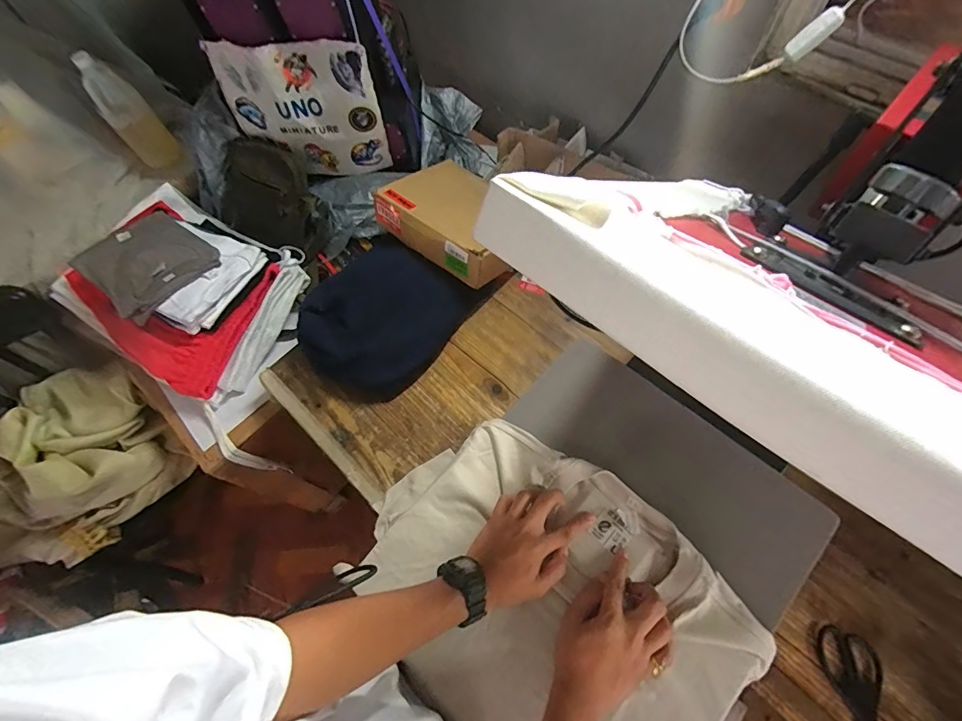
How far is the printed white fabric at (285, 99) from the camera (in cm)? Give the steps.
Edge pixels: (201, 43), (392, 164)
True size: about 43.3 cm
Apparent size = sqrt((392 - 201)^2 + (164 - 43)^2) = 226 px
Focal length: about 450 px
Distance from the camera = focal length * true size / apparent size = 450 * 43.3 / 226 = 86.2 cm
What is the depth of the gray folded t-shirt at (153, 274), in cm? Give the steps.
Edge pixels: (115, 311), (206, 241)
True size: about 21.8 cm
Apparent size = sqrt((206 - 115)^2 + (311 - 241)^2) = 115 px
Distance from the camera = focal length * true size / apparent size = 450 * 21.8 / 115 = 85.3 cm
